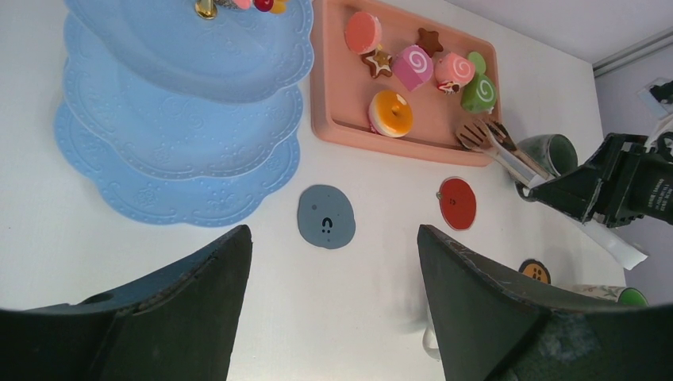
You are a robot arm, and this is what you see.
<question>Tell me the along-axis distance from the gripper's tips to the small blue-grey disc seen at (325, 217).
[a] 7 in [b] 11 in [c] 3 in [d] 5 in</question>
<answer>a</answer>
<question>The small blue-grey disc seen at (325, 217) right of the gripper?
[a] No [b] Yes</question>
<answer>a</answer>
